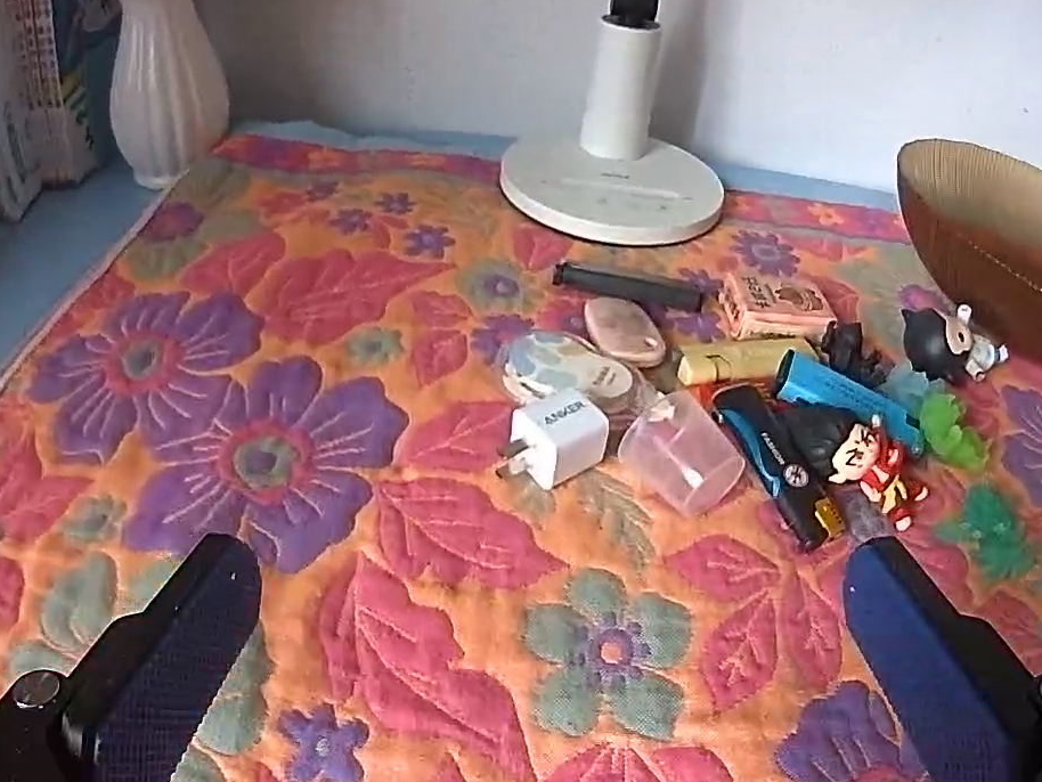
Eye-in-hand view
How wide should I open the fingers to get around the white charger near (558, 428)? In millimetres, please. 39 millimetres.
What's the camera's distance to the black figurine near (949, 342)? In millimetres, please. 334 millimetres.
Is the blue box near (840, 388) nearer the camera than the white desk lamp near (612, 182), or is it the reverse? The blue box.
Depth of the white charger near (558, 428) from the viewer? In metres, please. 0.265 metres.
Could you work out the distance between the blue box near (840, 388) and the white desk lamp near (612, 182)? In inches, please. 8.8 inches.
